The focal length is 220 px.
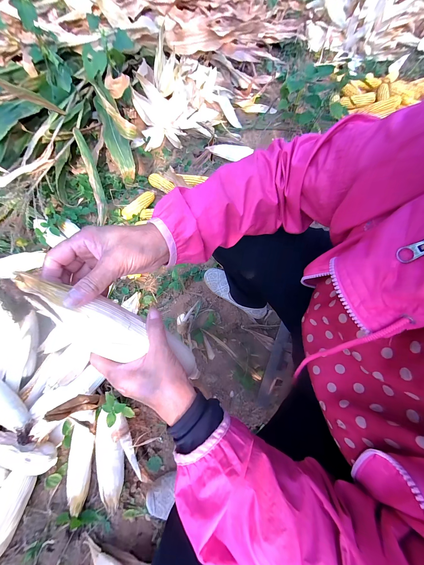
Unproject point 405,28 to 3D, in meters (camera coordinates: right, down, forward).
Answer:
(1.308, -1.713, 1.472)

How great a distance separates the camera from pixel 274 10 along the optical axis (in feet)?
4.736

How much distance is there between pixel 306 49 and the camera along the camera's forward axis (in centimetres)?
147.7

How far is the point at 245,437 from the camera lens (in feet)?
0.758

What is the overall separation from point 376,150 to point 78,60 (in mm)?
1448

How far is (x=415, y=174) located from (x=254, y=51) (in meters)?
1.639

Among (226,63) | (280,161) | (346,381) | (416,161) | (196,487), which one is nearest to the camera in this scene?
(416,161)

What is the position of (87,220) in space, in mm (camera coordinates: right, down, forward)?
(-492, -245, 860)

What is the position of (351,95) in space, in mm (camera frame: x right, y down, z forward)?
(748, -1002, 1165)

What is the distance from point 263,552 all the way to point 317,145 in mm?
400

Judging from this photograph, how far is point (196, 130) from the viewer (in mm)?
1080

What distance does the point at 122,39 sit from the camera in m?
0.861

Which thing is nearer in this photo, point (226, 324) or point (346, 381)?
point (346, 381)

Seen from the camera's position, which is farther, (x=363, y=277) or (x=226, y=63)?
(x=226, y=63)

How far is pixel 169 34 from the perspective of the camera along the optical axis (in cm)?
98.4

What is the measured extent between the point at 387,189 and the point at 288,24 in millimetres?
1922

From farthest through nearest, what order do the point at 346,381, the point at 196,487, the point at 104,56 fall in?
the point at 104,56
the point at 346,381
the point at 196,487

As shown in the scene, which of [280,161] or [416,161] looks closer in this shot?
[416,161]

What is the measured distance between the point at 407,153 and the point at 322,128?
3.951 feet

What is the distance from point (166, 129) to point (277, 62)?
0.935 meters

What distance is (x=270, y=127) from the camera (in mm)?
1141

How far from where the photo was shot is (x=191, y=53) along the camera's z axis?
1071mm

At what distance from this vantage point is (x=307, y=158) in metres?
0.258
